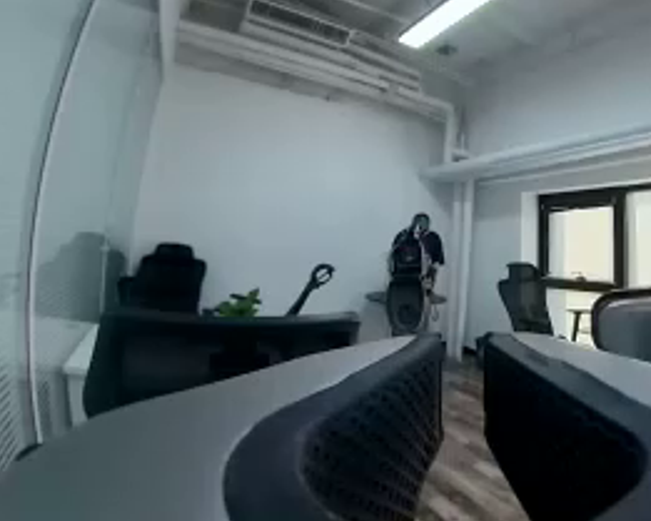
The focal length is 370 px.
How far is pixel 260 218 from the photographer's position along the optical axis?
3455mm

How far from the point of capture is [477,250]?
387.9 centimetres

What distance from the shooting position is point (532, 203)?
328.8 cm

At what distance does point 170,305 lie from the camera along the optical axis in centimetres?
279.8

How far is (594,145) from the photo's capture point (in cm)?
225.0

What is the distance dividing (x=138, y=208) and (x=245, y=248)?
92.1 cm

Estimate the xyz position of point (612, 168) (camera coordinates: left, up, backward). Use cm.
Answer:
(-231.7, 65.8, -241.8)

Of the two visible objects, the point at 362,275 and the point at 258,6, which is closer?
the point at 258,6

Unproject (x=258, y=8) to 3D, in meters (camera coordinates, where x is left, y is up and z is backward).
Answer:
(0.724, 2.107, -2.917)

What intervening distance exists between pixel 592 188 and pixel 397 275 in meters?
1.86

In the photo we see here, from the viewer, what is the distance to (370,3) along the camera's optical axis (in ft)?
9.30

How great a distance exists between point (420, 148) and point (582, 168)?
1.79 meters

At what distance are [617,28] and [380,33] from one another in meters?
2.25

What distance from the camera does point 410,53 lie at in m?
3.28

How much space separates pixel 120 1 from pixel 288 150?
7.701ft

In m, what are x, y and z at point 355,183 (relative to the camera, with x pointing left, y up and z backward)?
(-0.276, 0.751, -3.717)

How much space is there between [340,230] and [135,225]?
1755 millimetres

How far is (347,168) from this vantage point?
3680 millimetres

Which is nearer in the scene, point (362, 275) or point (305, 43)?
point (305, 43)

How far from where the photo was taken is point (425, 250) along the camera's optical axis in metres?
3.06
